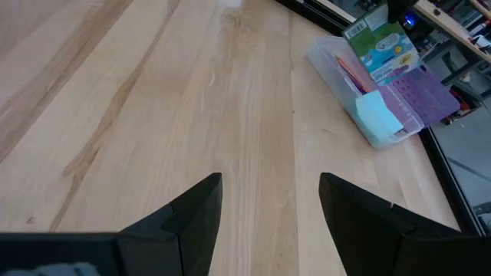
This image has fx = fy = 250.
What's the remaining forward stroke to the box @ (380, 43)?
31.7cm
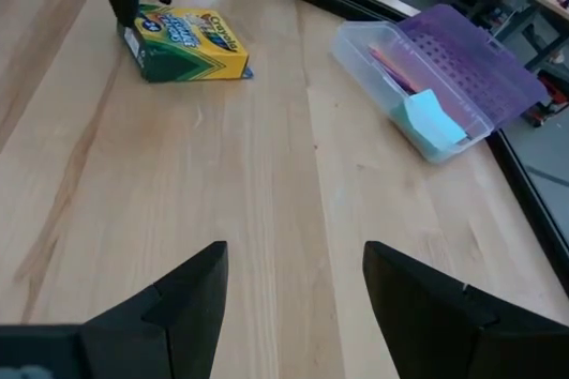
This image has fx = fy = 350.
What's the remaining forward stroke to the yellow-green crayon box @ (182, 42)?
22.9cm
